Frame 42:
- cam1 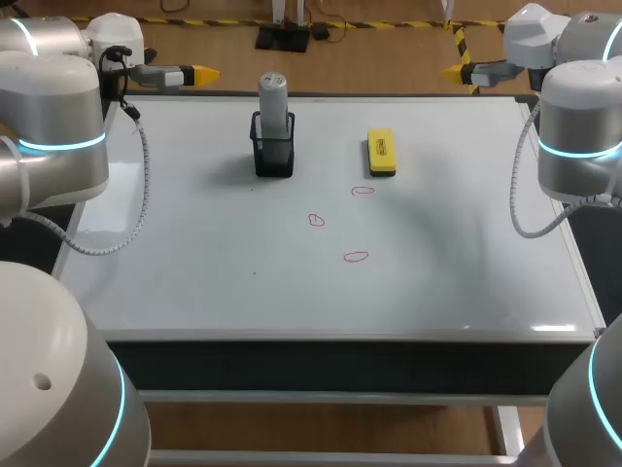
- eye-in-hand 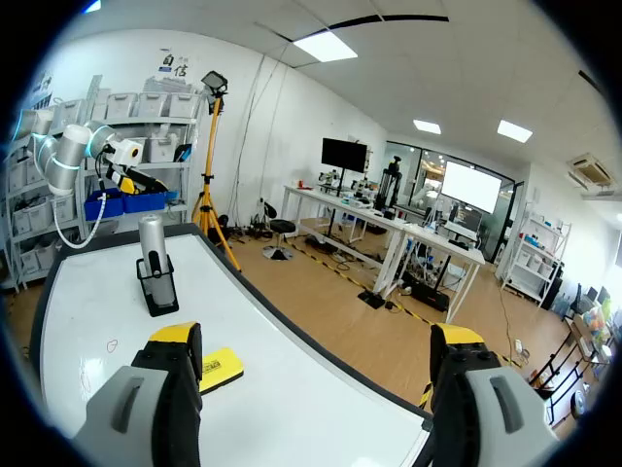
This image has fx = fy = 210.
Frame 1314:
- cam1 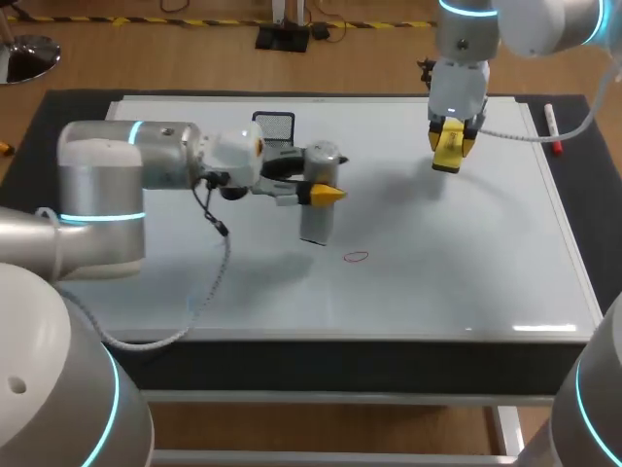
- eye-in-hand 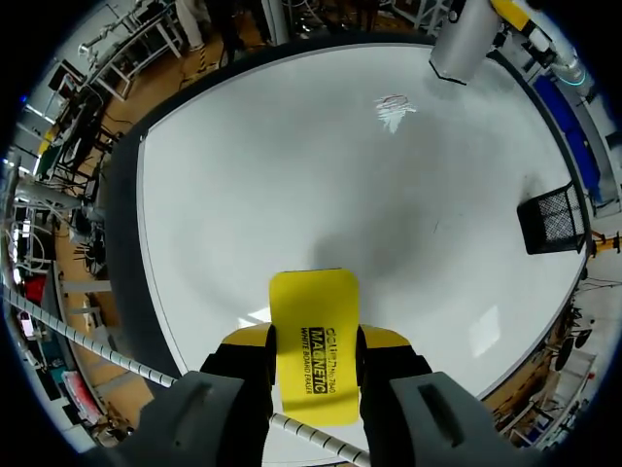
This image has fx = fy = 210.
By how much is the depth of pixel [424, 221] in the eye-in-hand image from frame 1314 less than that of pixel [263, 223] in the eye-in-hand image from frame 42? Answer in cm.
280 centimeters
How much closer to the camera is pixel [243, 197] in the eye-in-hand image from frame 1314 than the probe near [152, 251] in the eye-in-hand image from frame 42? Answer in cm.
7 centimeters
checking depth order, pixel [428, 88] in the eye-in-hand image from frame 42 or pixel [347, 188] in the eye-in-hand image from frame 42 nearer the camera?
pixel [428, 88] in the eye-in-hand image from frame 42
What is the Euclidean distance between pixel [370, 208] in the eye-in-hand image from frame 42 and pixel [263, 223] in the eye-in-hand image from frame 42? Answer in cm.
163 centimeters
